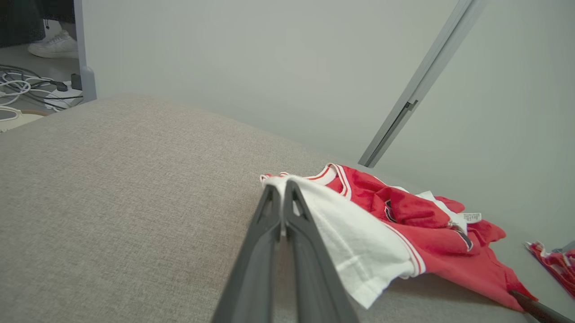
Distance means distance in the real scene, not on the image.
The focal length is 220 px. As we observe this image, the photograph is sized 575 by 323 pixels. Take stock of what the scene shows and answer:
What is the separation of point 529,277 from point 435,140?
49.5cm

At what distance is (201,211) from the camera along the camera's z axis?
0.226 m

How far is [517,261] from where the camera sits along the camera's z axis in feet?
1.186

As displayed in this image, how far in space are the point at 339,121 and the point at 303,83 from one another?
0.550 feet

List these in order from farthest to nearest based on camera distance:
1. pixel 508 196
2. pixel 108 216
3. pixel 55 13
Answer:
pixel 55 13, pixel 508 196, pixel 108 216

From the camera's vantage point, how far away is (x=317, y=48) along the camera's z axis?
2.003ft

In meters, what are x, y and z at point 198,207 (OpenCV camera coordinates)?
(-0.092, 0.036, 0.229)

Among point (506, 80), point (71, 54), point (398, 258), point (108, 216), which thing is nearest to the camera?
point (398, 258)

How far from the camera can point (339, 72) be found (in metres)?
0.639

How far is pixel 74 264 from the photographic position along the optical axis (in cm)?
15.5

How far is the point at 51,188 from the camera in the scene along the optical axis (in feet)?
0.642

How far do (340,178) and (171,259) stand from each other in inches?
10.57

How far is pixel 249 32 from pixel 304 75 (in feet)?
0.630

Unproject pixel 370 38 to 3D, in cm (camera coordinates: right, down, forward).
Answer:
(22.5, -36.4, 58.6)

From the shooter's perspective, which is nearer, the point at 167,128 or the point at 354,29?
the point at 167,128

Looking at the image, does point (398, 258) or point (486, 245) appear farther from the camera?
point (486, 245)

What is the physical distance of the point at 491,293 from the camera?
0.245m

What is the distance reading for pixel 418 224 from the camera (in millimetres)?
277

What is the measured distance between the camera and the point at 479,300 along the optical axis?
9.94 inches

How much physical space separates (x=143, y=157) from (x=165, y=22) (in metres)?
0.556

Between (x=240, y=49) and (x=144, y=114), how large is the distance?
0.393 m

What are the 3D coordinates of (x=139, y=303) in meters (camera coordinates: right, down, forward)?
(-0.104, 0.092, 0.152)

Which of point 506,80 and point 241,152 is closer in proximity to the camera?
point 241,152
